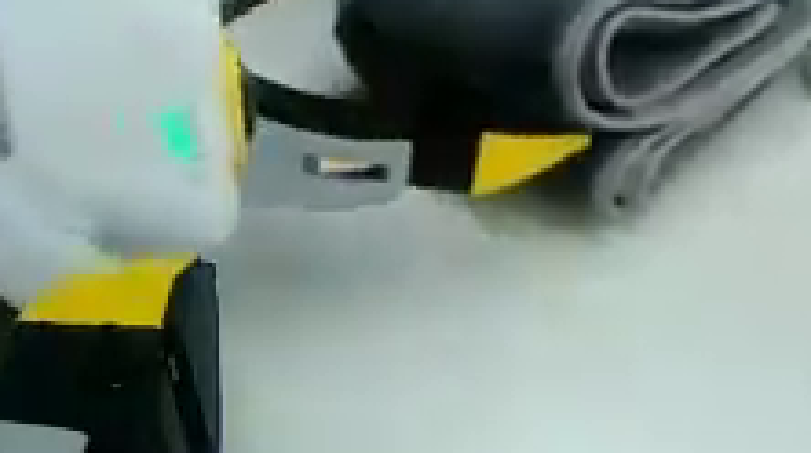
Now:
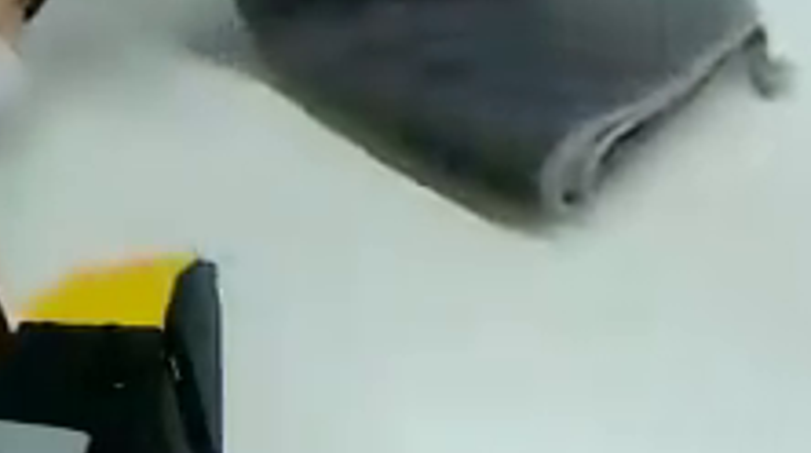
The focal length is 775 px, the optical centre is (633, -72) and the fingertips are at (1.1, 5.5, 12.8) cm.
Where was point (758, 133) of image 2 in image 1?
out of view
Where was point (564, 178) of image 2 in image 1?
[620, 182]
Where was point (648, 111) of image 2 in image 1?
[707, 115]
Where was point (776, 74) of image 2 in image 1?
out of view
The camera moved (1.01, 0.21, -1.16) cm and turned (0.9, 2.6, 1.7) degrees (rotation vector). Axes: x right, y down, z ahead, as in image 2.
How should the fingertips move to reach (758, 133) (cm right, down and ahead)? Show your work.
Match in image 1: out of view, so can't triangulate
Estimated depth: about 34.3 cm
Right of the camera: about 5.7 cm
Down from the camera: about 9.4 cm
From the fingertips = (right, down, depth) - fingertips = (5.7, 9.4, 34.3) - (1.1, 5.5, 12.8) = (4.6, 3.9, 21.5) cm
Is that point where the fingertips would close? no
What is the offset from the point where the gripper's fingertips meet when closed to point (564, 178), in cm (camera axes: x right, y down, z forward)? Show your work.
Match in image 1: (620, 182)
Lens distortion: too large to triangulate
Estimated depth: about 27.8 cm
Right of the camera: about -2.6 cm
Down from the camera: about 9.3 cm
From the fingertips = (right, down, depth) - fingertips = (-2.6, 9.3, 27.8) - (1.1, 5.5, 12.8) = (-3.7, 3.8, 15.0) cm
Is that point where the fingertips would close? no
